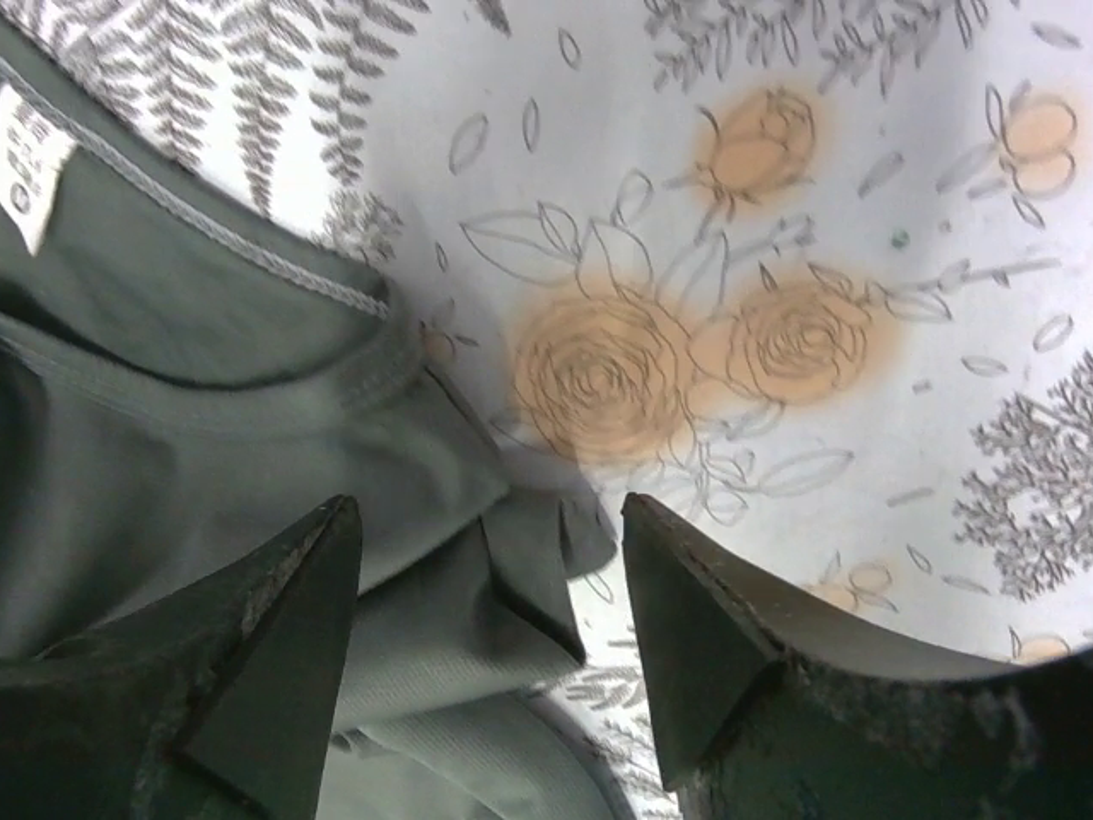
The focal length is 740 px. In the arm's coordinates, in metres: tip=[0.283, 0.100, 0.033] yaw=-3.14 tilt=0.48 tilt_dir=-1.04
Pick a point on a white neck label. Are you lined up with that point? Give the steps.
White neck label: at (31, 149)
Spot straight below the gripper: (501, 484)
Offset right in the image ≈ -0.116 m
Offset up in the image ≈ 0.064 m
Image right, in the arm's axes = (cos(yaw), sin(yaw)) = (cos(-3.14), sin(-3.14)) = (-1.000, -0.002)
Image up, in the arm's axes = (-sin(yaw), cos(yaw)) = (0.002, -1.000)
Move = offset right × image right + offset up × image up = -0.116 × (-1.000, -0.002) + 0.064 × (0.002, -1.000) = (0.116, -0.064) m
Goal = tip + move = (0.283, 0.100) + (0.116, -0.064) = (0.399, 0.036) m
Distance to move = √(0.116² + (-0.064)²) = 0.132 m
Lined up (within 0.02 m)? 0.132 ≥ 0.02, so no
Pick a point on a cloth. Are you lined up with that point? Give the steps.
Cloth: at (786, 238)
Spot straight below the gripper: (501, 484)
Offset right in the image ≈ 0.051 m
Offset up in the image ≈ 0.050 m
Image right, in the arm's axes = (cos(yaw), sin(yaw)) = (cos(-3.14), sin(-3.14)) = (-1.000, -0.002)
Image up, in the arm's axes = (-sin(yaw), cos(yaw)) = (0.002, -1.000)
Move = offset right × image right + offset up × image up = 0.051 × (-1.000, -0.002) + 0.050 × (0.002, -1.000) = (-0.051, -0.050) m
Goal = tip + move = (0.283, 0.100) + (-0.051, -0.050) = (0.232, 0.050) m
Distance to move = √((-0.051)² + (-0.050)²) = 0.071 m
Lined up (within 0.02 m)? 0.071 ≥ 0.02, so no
